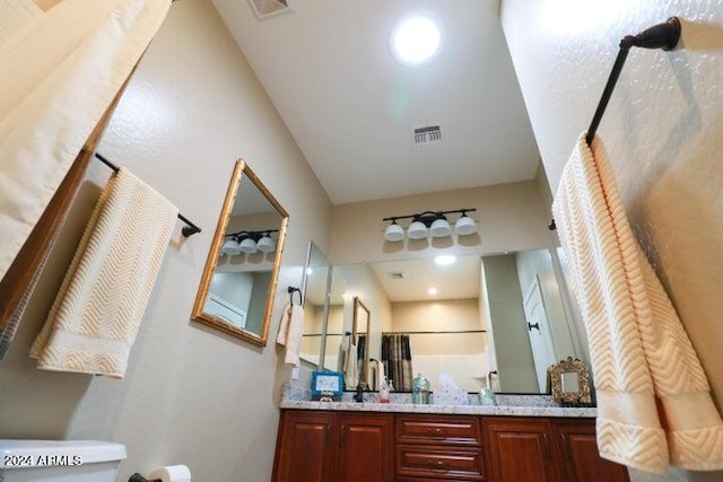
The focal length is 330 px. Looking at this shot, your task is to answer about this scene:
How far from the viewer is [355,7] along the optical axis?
5.68ft

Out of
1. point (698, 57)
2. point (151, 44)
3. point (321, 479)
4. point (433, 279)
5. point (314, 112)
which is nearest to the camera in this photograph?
point (698, 57)

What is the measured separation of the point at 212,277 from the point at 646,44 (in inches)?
62.6

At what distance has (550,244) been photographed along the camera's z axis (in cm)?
254

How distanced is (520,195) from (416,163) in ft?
3.12

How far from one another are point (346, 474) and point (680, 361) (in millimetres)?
1767

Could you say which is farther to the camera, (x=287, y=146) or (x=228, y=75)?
(x=287, y=146)

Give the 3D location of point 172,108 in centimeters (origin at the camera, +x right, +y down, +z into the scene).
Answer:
(-80, -56, 138)

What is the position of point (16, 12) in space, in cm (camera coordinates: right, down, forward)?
(-92, -61, 87)

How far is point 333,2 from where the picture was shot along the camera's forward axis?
171 cm

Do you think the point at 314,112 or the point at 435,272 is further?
the point at 435,272

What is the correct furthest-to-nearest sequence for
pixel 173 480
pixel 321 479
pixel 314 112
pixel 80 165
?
pixel 314 112, pixel 321 479, pixel 173 480, pixel 80 165

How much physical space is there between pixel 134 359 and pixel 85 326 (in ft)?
0.98

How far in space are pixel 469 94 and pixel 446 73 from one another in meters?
0.23

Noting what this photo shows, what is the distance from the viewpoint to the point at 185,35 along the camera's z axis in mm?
1507

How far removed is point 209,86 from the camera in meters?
1.64

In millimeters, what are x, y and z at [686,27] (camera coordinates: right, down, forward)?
(521, -342, 524)

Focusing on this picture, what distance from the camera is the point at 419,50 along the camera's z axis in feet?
6.27

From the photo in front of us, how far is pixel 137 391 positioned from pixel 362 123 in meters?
2.04

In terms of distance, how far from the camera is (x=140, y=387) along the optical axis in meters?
1.14

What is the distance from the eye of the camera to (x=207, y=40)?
167cm

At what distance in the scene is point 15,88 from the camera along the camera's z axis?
61 cm

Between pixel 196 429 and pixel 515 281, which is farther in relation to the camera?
pixel 515 281
